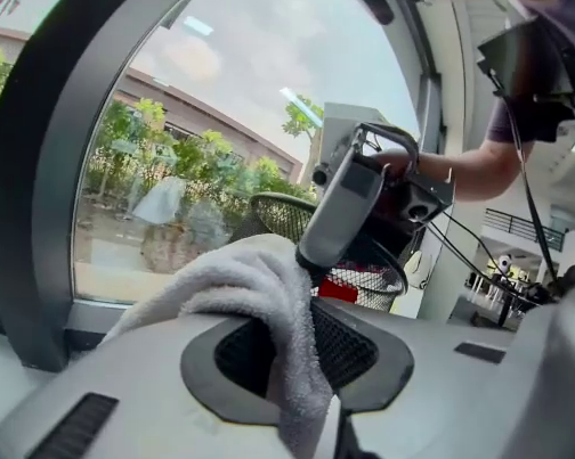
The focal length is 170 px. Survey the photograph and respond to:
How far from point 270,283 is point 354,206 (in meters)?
0.065

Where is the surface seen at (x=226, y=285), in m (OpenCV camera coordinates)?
(-0.029, 0.027, 0.079)

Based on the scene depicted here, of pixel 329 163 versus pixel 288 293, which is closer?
pixel 288 293

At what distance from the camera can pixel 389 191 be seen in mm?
142

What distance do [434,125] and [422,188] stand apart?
1409 mm

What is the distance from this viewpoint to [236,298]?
74mm

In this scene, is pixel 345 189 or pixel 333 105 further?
pixel 333 105

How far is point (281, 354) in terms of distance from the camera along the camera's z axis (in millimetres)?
83

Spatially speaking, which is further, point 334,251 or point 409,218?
point 409,218

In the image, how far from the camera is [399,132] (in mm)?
119

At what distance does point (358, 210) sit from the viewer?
99 mm

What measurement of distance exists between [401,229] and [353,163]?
86 mm

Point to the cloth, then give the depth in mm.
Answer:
(254, 292), 80 mm

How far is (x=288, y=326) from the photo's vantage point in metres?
0.081

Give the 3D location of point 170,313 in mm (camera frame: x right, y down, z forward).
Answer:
(-56, 42, 71)

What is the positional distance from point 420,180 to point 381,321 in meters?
0.124

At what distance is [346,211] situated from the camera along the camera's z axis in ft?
0.326

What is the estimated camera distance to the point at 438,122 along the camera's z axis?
0.868m
